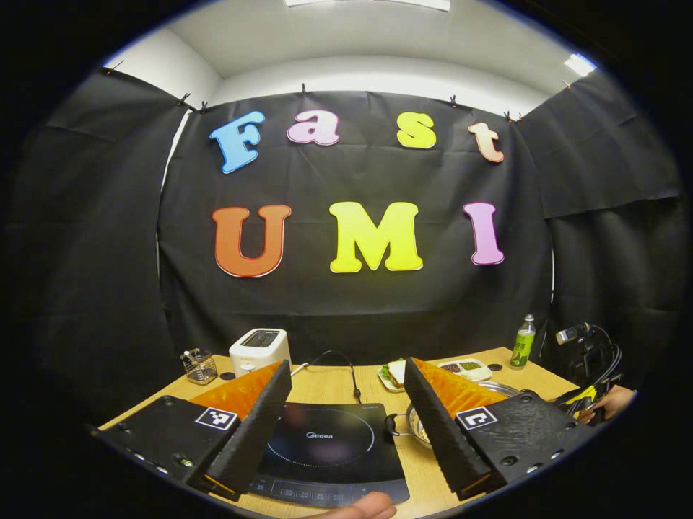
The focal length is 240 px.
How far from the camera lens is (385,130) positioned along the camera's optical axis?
0.88 meters

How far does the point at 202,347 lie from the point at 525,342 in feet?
3.75

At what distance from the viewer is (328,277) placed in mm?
811

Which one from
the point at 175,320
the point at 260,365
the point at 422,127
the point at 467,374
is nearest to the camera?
the point at 260,365

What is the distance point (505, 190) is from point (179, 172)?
4.828ft

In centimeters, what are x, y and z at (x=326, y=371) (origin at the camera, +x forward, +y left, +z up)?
(65.4, 6.6, -40.5)

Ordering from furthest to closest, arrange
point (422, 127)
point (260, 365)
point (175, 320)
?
point (422, 127) → point (175, 320) → point (260, 365)

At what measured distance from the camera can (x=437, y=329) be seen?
2.596 ft

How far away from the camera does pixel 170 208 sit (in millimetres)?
738

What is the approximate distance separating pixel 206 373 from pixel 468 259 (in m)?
1.00

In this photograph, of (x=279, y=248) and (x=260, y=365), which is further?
(x=279, y=248)

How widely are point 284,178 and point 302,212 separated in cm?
18.5

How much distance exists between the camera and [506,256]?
0.81m

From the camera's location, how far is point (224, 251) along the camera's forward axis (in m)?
0.77

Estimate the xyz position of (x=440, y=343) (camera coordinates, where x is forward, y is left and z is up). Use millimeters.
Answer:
(787, -364, -370)

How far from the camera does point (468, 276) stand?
0.80 meters

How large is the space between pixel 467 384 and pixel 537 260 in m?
1.07

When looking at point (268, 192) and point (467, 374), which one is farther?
point (268, 192)

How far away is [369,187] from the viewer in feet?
2.81

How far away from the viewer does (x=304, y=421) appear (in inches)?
12.90

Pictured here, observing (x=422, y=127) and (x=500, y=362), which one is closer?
(x=500, y=362)

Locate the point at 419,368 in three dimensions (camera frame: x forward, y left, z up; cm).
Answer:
(12.3, -4.5, -7.7)

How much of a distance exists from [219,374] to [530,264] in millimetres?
1302
